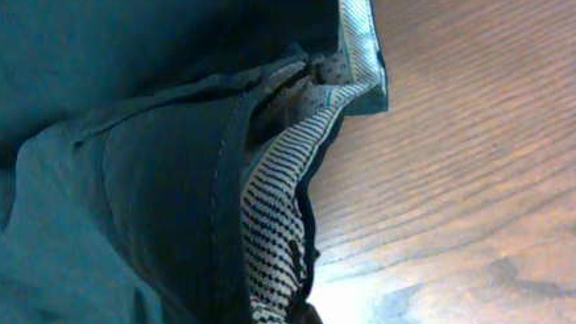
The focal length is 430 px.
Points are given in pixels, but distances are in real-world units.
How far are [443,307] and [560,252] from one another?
78 millimetres

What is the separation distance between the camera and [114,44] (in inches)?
11.11

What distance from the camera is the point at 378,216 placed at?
27.2 cm

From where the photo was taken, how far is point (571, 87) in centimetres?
26.2

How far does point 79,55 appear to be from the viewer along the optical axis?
0.928 ft

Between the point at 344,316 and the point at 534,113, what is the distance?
0.564 ft

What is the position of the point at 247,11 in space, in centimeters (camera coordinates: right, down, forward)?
(-2.7, -9.7, 27.9)

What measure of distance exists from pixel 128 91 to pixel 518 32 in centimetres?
24.9

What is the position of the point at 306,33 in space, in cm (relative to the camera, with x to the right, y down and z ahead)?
(1.1, -8.0, 27.4)

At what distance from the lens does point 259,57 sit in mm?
280

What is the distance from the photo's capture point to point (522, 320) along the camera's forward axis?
10.39 inches

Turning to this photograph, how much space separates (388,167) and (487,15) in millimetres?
110

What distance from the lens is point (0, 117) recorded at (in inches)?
11.28

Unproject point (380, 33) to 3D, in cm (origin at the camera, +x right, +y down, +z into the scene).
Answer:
(5.7, -8.0, 27.2)

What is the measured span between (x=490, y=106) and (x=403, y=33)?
0.228 feet

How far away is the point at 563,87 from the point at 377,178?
12.3cm

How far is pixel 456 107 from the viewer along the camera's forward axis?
0.268 meters

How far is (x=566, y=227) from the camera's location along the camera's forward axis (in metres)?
0.262
